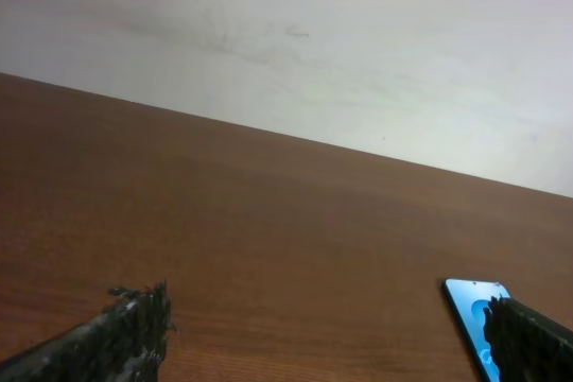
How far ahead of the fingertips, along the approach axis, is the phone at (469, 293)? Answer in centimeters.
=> About 20.5 centimeters.
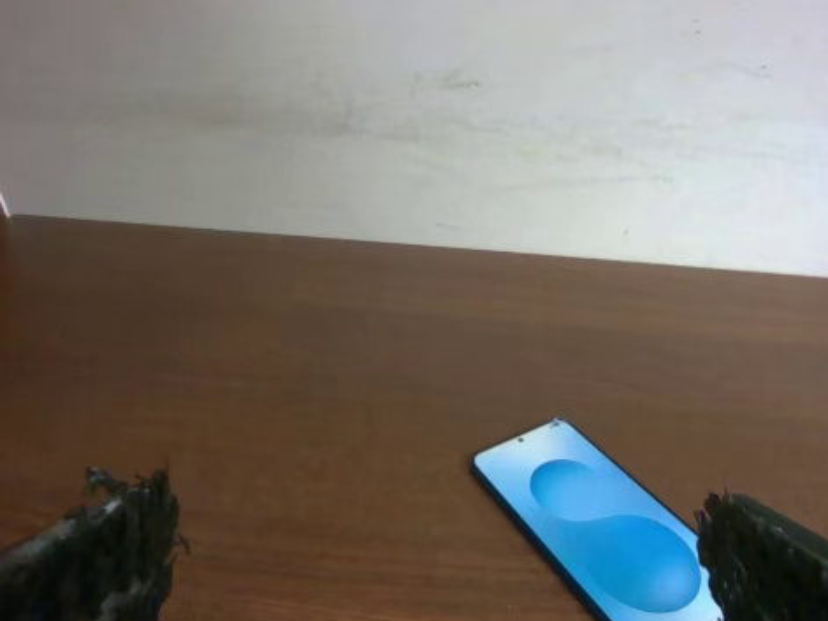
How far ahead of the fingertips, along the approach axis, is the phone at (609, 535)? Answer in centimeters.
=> About 14.6 centimeters.
